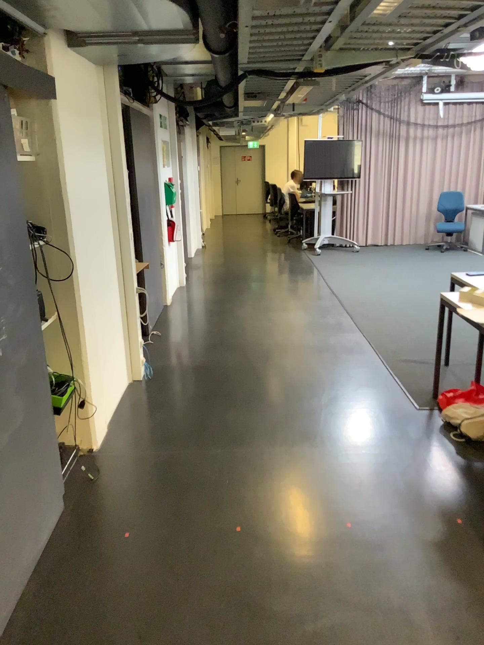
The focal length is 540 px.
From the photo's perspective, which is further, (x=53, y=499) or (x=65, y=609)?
(x=53, y=499)

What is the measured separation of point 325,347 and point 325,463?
1.86m

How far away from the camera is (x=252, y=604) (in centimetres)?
199

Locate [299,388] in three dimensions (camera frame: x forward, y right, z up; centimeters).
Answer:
(388, 43, -53)

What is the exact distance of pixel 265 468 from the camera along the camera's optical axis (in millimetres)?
2867

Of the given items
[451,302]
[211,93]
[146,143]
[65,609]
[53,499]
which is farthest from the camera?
[146,143]

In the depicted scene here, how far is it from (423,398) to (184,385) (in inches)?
67.0

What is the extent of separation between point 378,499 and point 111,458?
4.72ft

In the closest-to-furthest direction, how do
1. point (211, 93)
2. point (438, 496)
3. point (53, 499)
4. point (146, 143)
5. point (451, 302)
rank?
1. point (53, 499)
2. point (438, 496)
3. point (451, 302)
4. point (211, 93)
5. point (146, 143)

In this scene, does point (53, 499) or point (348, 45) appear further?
point (348, 45)

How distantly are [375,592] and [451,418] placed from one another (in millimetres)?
1161

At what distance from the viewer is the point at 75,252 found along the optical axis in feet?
9.45

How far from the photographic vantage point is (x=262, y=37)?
247cm

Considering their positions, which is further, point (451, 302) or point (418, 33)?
point (451, 302)

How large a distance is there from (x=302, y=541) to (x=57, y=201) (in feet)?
6.44

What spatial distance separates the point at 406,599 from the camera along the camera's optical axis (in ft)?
6.56

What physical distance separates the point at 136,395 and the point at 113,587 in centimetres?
179

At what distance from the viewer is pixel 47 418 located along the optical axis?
2.44m

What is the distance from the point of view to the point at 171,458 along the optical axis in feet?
9.79

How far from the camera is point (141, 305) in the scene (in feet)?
14.1

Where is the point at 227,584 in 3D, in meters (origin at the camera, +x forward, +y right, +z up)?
(2.09, -0.05, -1.05)

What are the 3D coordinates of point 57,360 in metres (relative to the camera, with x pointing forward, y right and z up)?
(2.84, -0.97, -0.24)

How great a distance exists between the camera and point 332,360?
4.37 m
